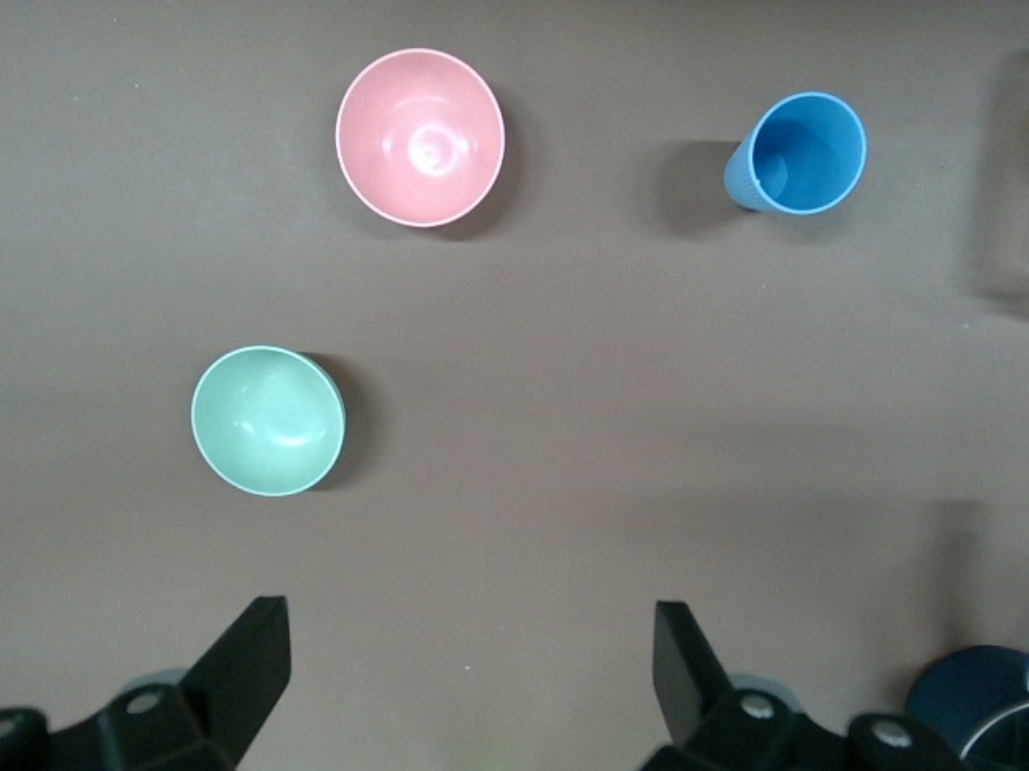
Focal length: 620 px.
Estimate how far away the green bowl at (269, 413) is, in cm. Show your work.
Real size ≈ 13.0 cm
Opposite edges: (192, 420), (344, 420)
Size in the image = 344 - 192 = 152 px
Distance from the camera = focal length · real size / size in the image = 620 · 13.0 / 152 = 53.0 cm
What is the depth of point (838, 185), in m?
0.460
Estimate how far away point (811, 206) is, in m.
0.475
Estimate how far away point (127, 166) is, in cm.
55.8
